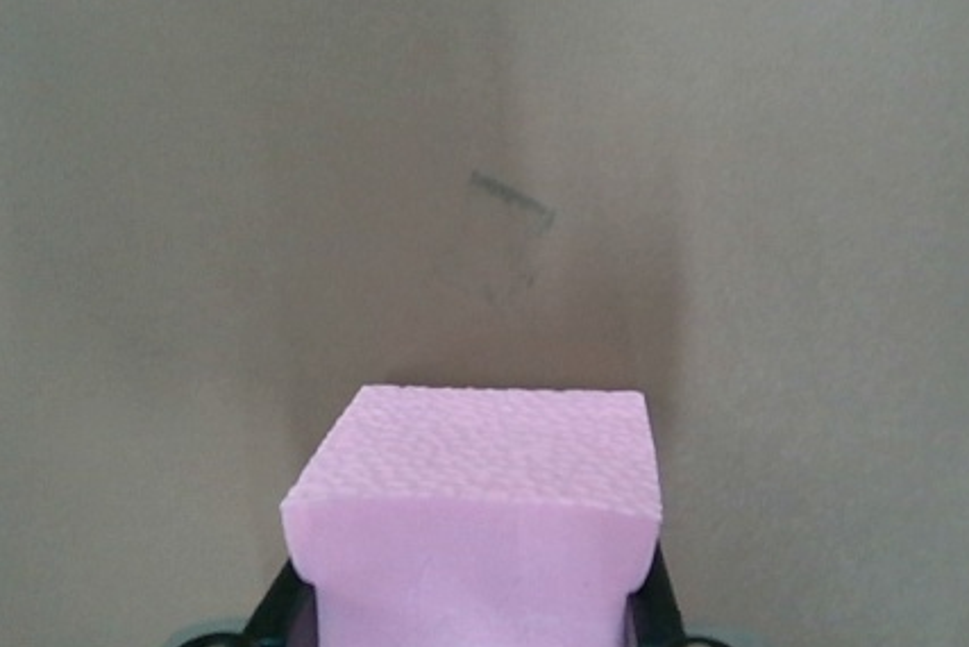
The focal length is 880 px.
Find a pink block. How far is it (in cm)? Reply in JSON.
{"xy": [473, 530], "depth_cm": 13.3}
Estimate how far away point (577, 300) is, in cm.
18.8
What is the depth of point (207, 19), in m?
0.187
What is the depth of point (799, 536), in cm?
19.1
